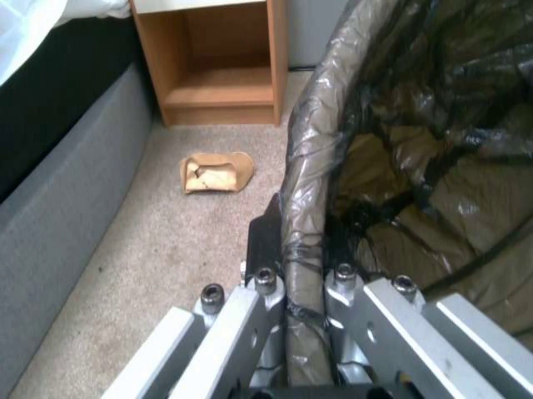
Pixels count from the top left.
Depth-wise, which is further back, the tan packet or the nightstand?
The nightstand
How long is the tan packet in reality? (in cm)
Approx. 20.2 centimetres
